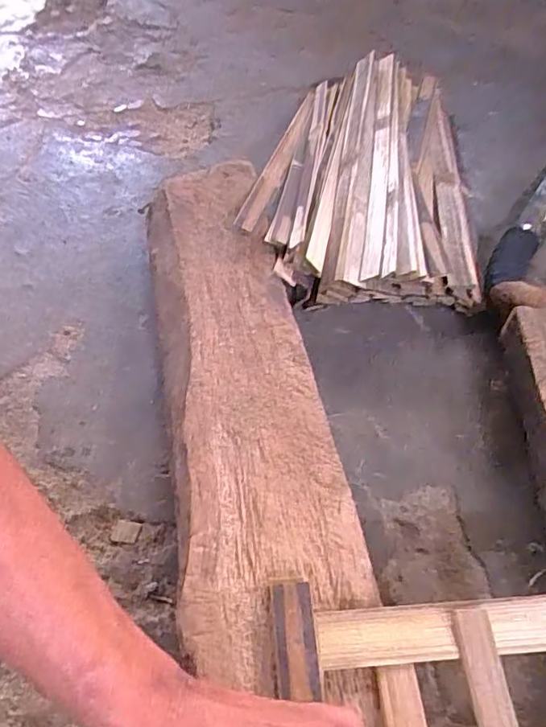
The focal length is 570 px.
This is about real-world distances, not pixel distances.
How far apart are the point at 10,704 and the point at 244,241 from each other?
0.395 metres

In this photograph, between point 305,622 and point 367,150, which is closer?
point 305,622

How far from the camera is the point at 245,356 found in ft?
1.493

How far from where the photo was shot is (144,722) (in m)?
0.240

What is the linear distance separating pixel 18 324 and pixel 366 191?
0.364 meters

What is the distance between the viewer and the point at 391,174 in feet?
1.856

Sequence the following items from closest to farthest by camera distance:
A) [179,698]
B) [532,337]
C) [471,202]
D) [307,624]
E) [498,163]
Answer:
[179,698]
[307,624]
[532,337]
[471,202]
[498,163]

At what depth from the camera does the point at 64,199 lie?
2.240 feet

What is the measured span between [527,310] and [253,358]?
0.244 meters

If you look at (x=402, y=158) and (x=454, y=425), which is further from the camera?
(x=402, y=158)

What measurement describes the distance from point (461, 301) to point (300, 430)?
0.223 m

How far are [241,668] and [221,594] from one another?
0.042m

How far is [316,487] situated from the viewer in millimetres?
386

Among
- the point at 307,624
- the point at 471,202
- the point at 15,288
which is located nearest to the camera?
the point at 307,624

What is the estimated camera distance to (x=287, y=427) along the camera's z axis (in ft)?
1.356

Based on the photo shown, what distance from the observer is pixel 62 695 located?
0.238 meters

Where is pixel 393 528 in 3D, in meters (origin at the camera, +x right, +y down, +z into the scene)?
(0.090, 0.123, 0.424)

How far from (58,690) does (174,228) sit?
16.01 inches

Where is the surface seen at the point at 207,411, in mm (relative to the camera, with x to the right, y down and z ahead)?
(-49, 36, 423)

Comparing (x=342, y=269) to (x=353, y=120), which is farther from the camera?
(x=353, y=120)

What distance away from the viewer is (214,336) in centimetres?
46.7

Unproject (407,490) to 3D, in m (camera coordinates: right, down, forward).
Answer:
(0.104, 0.099, 0.442)

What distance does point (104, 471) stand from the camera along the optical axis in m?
0.455
